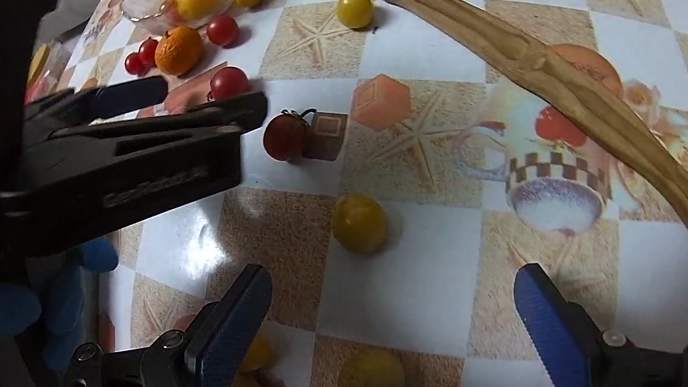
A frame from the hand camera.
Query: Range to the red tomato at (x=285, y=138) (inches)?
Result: roughly 6.0 inches
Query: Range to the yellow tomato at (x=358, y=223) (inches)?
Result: roughly 5.3 inches
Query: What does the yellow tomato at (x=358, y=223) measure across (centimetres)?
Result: roughly 2.3 centimetres
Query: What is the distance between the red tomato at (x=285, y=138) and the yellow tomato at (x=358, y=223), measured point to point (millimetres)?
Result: roughly 54 millimetres
